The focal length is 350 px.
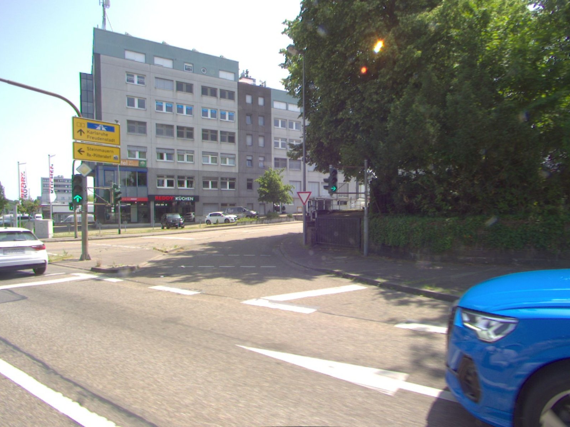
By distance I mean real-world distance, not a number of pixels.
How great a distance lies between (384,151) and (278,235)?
17631mm

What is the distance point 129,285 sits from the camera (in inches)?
338

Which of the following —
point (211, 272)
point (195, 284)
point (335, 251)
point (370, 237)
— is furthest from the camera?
point (335, 251)

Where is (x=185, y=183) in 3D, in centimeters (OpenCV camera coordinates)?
(-1353, -392, 4854)

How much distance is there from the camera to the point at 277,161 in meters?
55.4

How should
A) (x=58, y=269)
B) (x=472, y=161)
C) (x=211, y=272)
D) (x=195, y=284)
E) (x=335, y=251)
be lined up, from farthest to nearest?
(x=335, y=251) → (x=58, y=269) → (x=211, y=272) → (x=472, y=161) → (x=195, y=284)

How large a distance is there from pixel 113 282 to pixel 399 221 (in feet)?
29.1

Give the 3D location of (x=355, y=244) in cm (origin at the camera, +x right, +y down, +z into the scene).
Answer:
(310, 133, 1519)

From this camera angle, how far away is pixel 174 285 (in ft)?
28.1

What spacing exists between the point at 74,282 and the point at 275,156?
47.1 metres

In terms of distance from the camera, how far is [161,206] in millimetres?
46830

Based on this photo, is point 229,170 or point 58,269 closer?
point 58,269

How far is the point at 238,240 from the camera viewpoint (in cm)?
2441

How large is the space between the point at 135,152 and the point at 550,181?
4558cm

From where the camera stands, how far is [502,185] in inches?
425

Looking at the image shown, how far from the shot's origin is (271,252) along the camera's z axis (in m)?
17.4

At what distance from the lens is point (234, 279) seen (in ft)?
30.6

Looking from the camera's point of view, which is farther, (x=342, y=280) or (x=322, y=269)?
(x=322, y=269)

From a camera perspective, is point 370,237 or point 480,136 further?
point 370,237

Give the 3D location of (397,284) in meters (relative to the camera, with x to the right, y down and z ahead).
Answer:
(2.50, 1.52, 7.61)

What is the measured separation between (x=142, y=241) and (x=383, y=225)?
1869 cm

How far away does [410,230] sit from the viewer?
443 inches

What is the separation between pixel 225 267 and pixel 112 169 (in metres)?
37.9
